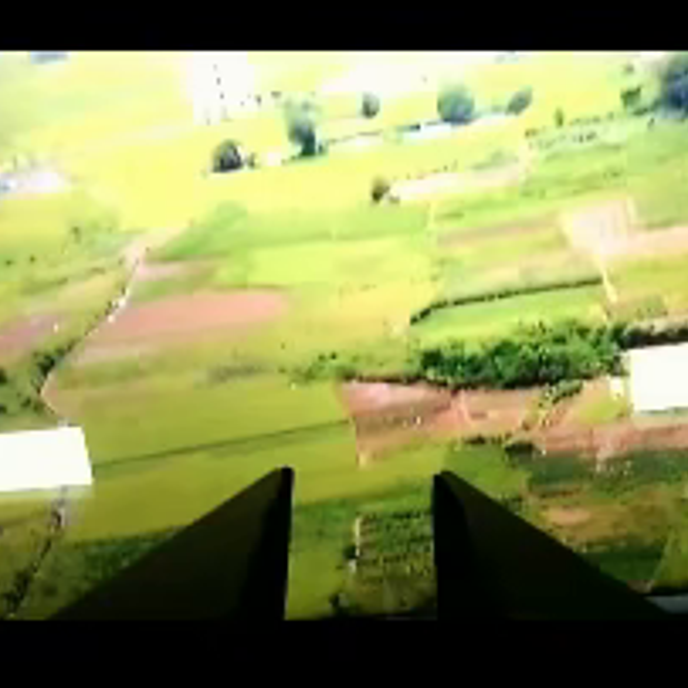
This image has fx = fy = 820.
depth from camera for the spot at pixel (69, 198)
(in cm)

Around 39.5cm.

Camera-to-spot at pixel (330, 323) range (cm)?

The depth is 39.8cm.

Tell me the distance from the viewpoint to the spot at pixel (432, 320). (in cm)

Somewhere near 39.3cm.

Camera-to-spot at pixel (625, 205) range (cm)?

That's 37.0cm.

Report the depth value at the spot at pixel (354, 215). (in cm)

Roughly 38.3cm.

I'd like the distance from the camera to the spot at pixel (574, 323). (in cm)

Close to 38.7cm.

